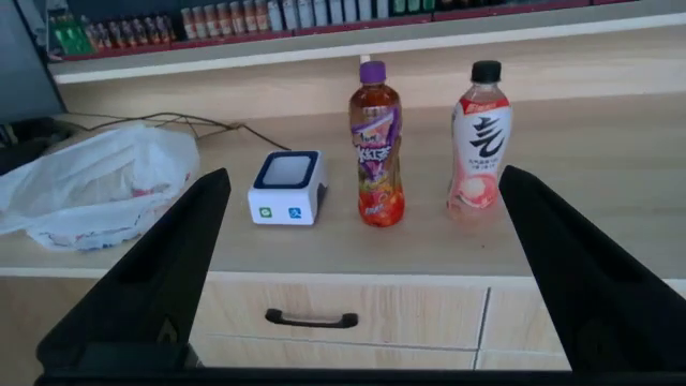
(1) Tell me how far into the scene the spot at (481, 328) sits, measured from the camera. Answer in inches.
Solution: 18.4
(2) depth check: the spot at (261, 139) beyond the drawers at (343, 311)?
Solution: yes
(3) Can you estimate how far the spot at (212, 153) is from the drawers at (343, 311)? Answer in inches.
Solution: 18.2
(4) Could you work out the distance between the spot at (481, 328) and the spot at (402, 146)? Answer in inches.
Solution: 13.3
